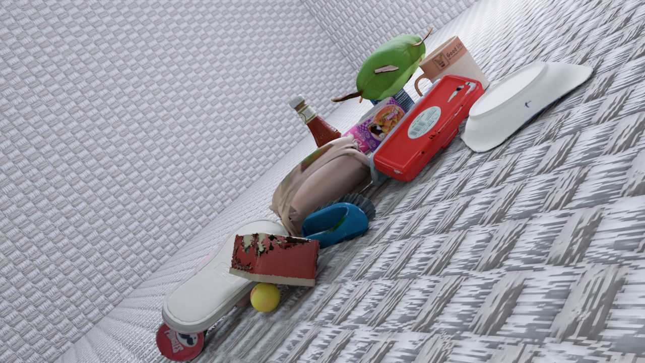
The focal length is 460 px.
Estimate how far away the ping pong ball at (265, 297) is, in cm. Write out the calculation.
Edges: (250, 297), (280, 297)
Real span across the view ≈ 4.1 cm
Span in the image = 280 - 250 = 30 px
Depth = focal length * real span / span in the image = 460 * 4.1 / 30 = 62.9 cm
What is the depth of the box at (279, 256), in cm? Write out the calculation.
Edges: (232, 253), (317, 263)
Real span across the view ≈ 11.8 cm
Span in the image = sqrt((317 - 232)^2 + (263 - 253)^2) = 86 px
Depth = focal length * real span / span in the image = 460 * 11.8 / 86 = 63.1 cm
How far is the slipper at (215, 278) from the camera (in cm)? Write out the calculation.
Edges: (171, 329), (281, 224)
Real span across the view ≈ 24.6 cm
Span in the image = sqrt((281 - 171)^2 + (329 - 224)^2) = 152 px
Depth = focal length * real span / span in the image = 460 * 24.6 / 152 = 74.4 cm
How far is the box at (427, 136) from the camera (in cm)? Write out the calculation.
Edges: (474, 79), (376, 184)
Real span across the view ≈ 22.7 cm
Span in the image = sqrt((474 - 376)^2 + (184 - 79)^2) = 144 px
Depth = focal length * real span / span in the image = 460 * 22.7 / 144 = 72.5 cm
